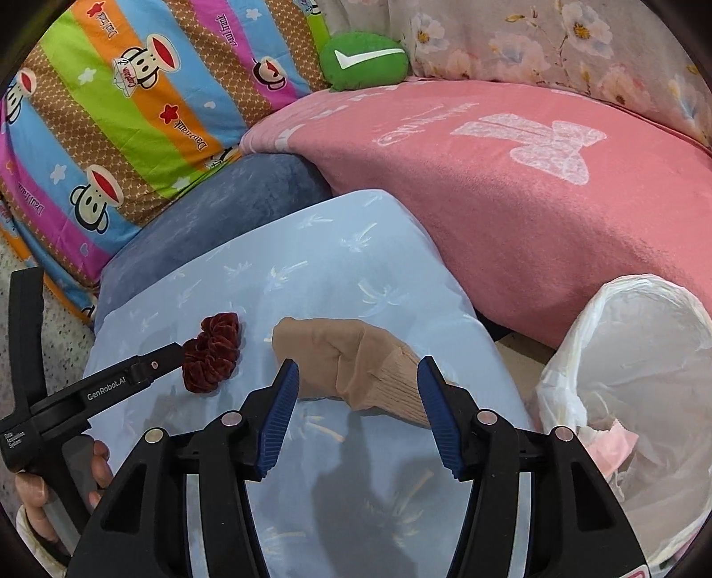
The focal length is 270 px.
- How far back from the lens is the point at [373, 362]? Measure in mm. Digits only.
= 179
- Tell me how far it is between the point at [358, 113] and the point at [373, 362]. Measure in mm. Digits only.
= 601
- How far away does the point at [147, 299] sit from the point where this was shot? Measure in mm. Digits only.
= 390
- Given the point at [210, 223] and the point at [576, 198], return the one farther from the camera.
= point at [210, 223]
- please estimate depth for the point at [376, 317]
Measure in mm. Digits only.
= 231
